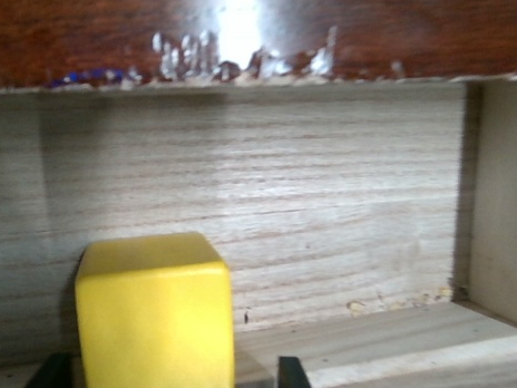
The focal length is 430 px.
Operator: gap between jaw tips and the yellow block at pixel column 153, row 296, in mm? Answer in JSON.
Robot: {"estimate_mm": 43}
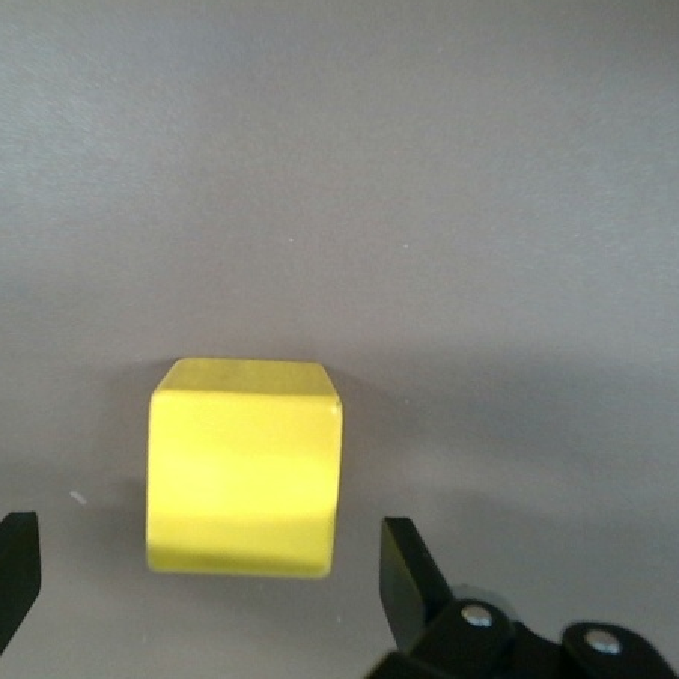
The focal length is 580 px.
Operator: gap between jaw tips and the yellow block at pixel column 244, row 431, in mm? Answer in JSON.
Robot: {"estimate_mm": 37}
